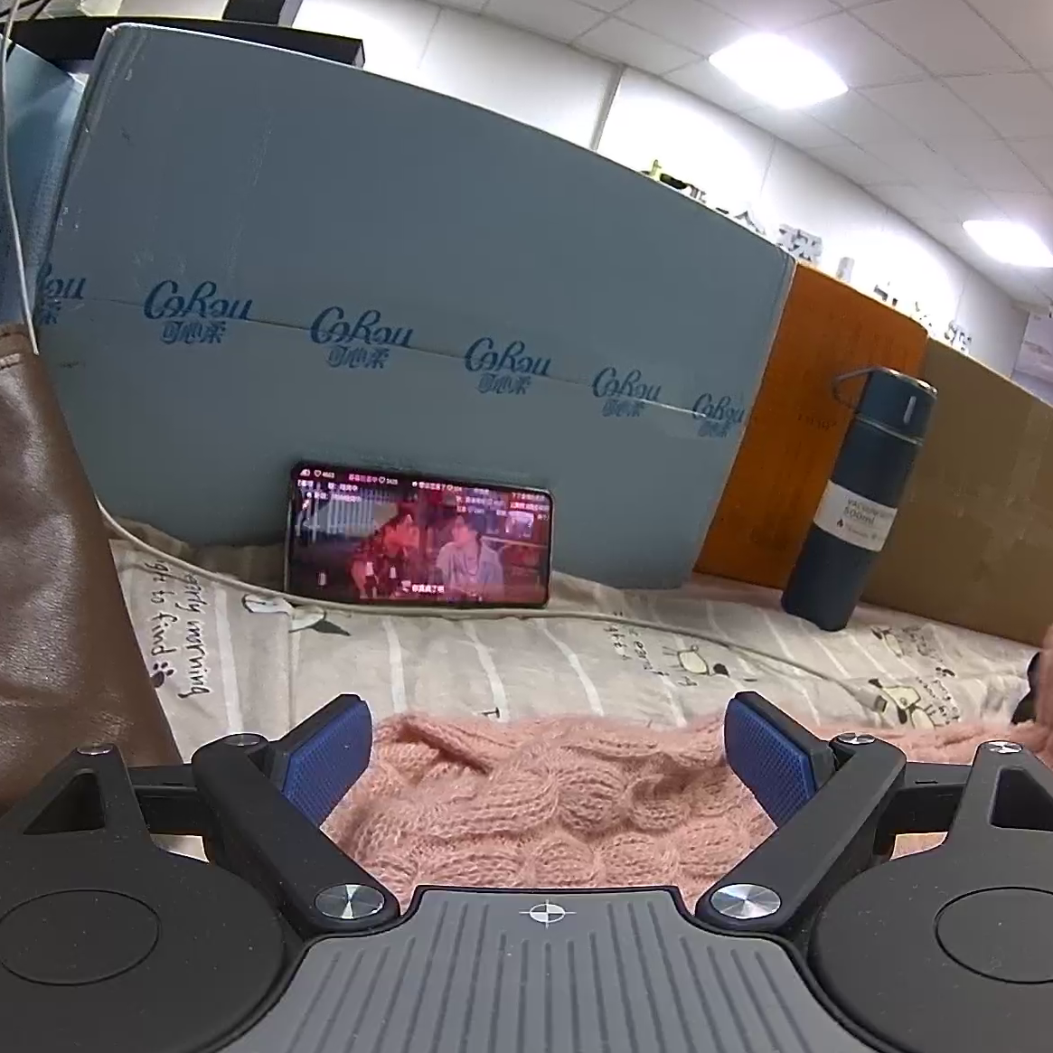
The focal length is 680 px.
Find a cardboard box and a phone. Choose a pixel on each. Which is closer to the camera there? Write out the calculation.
Cardboard box: at (831, 332), depth ~ 52.6 cm
Phone: at (369, 535), depth ~ 35.1 cm
Compare the depths: 35.1 < 52.6
Closer to the camera: phone
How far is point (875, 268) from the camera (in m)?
4.369
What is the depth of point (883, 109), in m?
2.796
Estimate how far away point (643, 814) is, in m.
0.209
